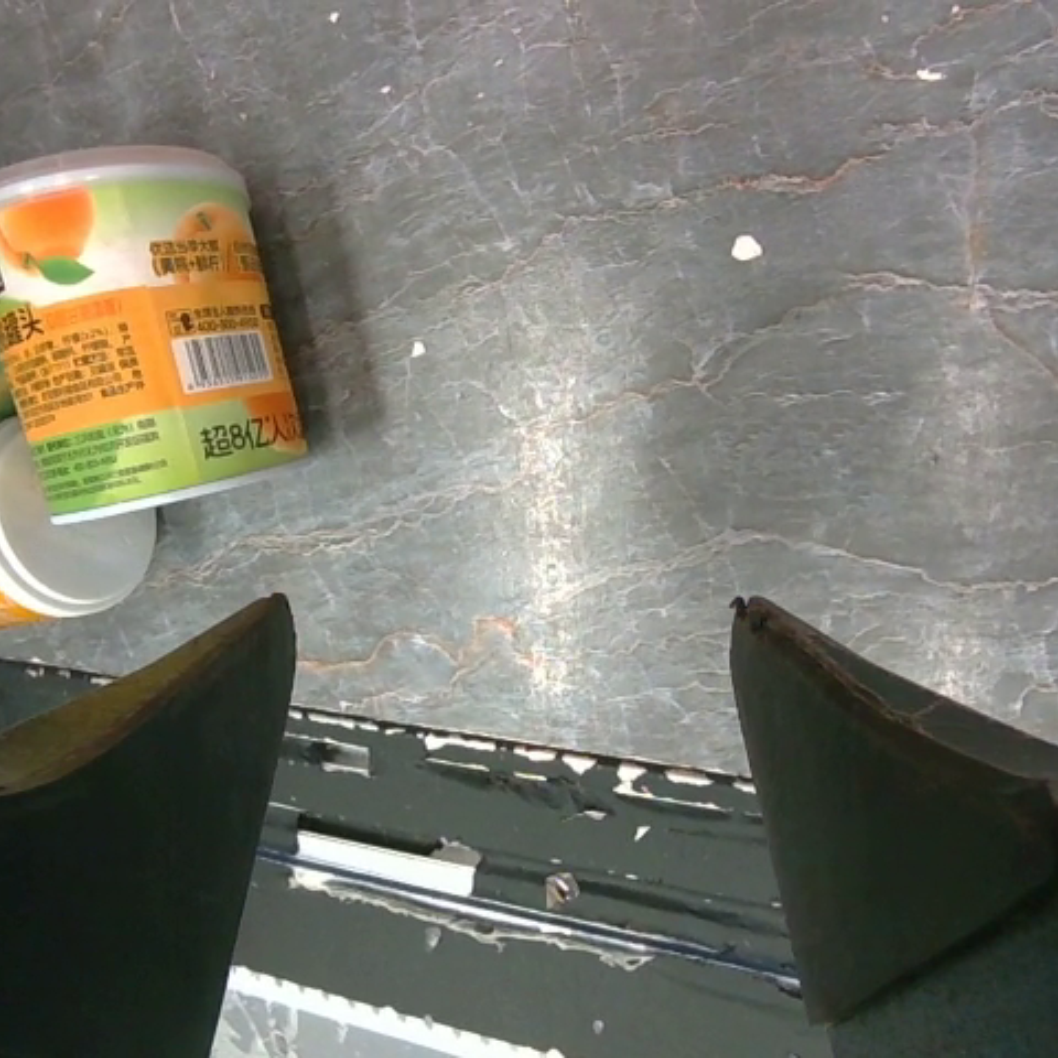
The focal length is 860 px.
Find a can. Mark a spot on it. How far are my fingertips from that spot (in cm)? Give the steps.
Where the fingertips would meet: at (509, 629), depth ≈ 14.9 cm
Can: at (115, 254), depth ≈ 20.9 cm
Ahead = object depth − fingertip depth = 20.9 − 14.9 = 6.0 cm
Right of the fingertips ≈ -9.7 cm
Down from the fingertips ≈ -8.5 cm
Total distance = √(ahead² + right² + down²) = √(6.0² + (-9.7)² + (-8.5)²) = 14.2 cm
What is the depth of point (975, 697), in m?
0.227
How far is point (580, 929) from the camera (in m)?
0.281
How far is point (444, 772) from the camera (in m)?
0.289
